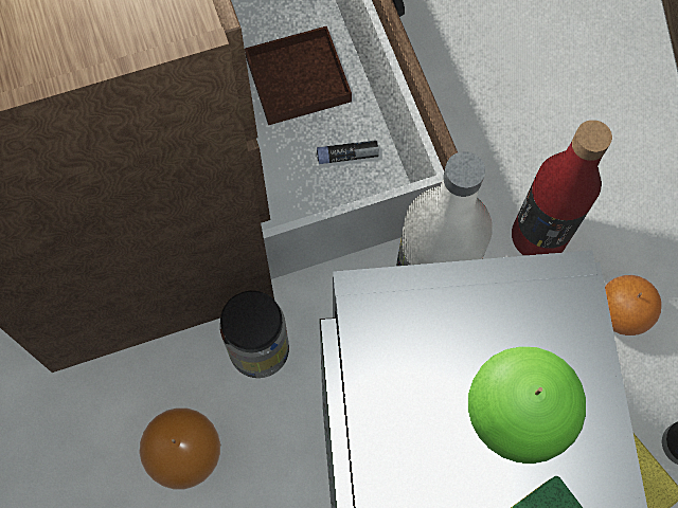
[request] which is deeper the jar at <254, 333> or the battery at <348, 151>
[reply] the battery
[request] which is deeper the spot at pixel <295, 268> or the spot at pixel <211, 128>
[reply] the spot at pixel <295, 268>
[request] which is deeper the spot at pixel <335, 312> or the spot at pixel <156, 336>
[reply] the spot at pixel <156, 336>
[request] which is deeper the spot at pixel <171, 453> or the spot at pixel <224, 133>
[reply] the spot at pixel <171, 453>
